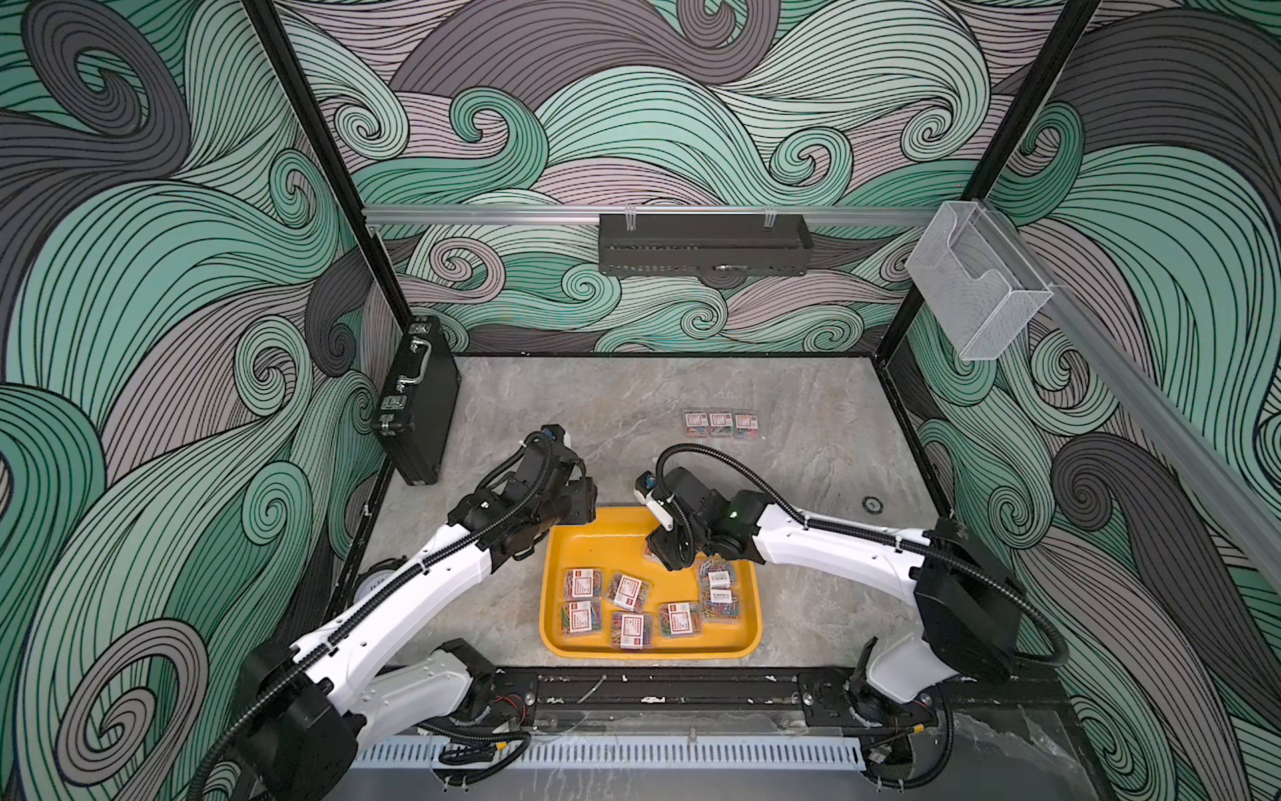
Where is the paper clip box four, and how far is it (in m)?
(581, 585), 0.840 m
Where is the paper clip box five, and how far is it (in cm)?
(626, 591), 83.1 cm
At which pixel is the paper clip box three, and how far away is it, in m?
(721, 424), 1.074 m
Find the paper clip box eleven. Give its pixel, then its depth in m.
(696, 423), 1.067 m
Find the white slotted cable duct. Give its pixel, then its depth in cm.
(652, 753), 70.6 cm
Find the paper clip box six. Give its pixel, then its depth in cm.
(577, 616), 80.8 cm
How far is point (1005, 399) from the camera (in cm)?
88.4
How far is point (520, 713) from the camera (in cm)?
72.8
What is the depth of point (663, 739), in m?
0.724
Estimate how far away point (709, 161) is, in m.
0.908
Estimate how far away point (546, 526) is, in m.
0.633
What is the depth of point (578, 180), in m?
0.947
